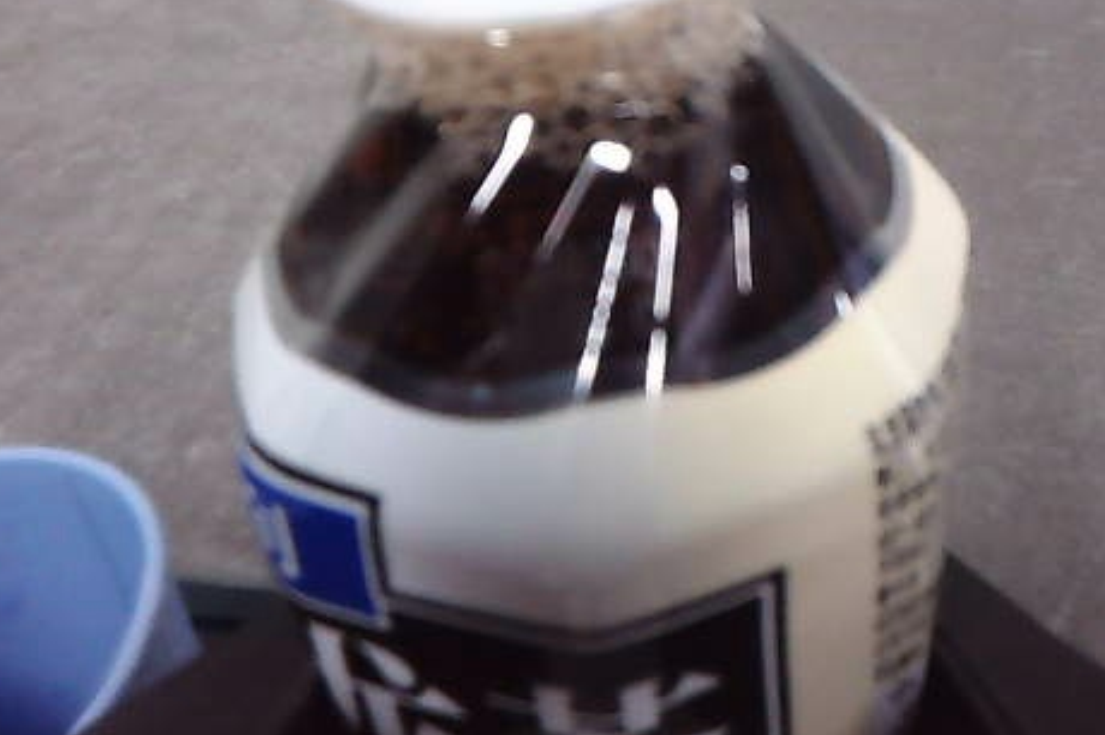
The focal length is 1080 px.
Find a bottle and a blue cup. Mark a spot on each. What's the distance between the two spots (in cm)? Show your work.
Bottle: pixel (596, 332), depth: about 6.9 cm
Blue cup: pixel (15, 604), depth: about 20.9 cm
Offset across the image: about 13.2 cm
Depth offset = 20.9 - 6.9 = 14.0 cm
Total distance = sqrt(offset across the image^2 + depth offset^2) = sqrt(13.2^2 + 14.0^2) = 19.2 cm
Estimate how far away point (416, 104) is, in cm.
7.4
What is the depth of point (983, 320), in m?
0.36
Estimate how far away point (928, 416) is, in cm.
8.1
